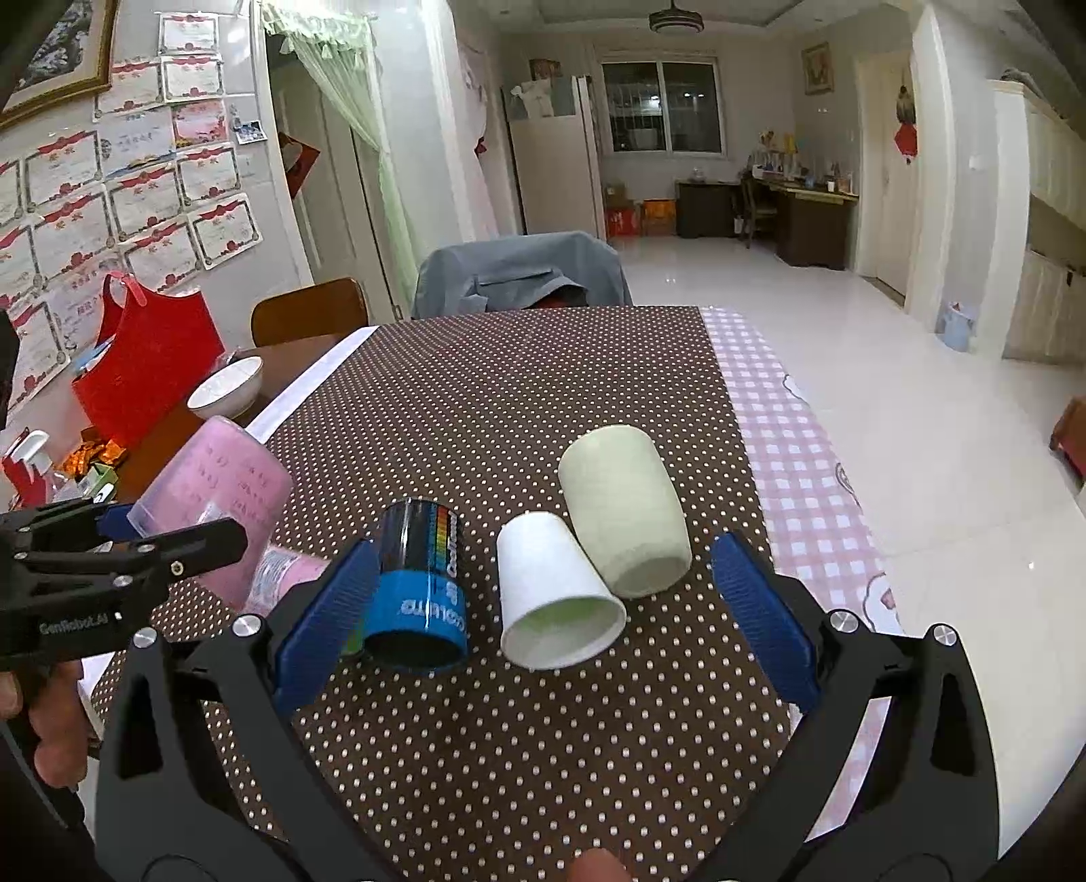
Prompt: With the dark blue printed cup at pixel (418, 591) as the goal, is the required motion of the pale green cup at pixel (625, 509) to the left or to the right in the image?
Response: left

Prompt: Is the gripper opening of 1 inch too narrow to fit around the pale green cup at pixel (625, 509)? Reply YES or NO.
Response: YES.

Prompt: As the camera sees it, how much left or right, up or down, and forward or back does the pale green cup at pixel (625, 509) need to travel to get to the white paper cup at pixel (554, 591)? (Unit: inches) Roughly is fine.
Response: 2 left; 1 down; 2 back

